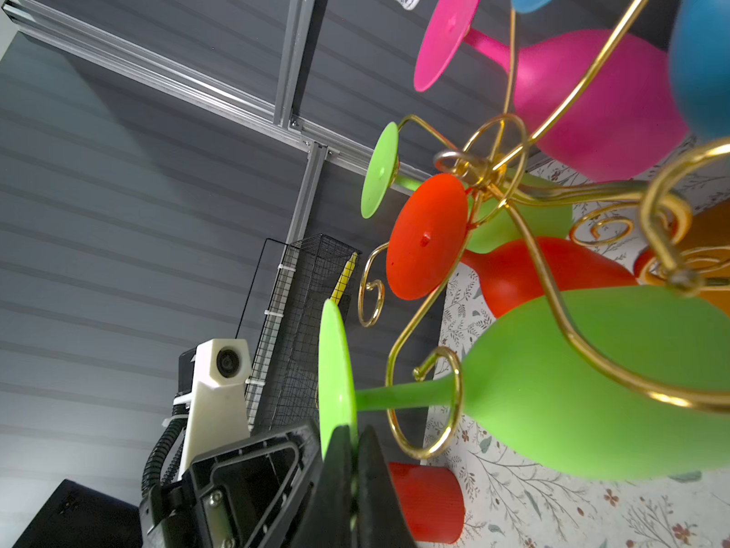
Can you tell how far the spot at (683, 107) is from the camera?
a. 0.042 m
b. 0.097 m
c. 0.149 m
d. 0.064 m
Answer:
c
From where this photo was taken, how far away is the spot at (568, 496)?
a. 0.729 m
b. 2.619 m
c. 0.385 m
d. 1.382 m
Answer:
c
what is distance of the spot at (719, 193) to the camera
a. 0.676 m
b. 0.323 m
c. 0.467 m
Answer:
b
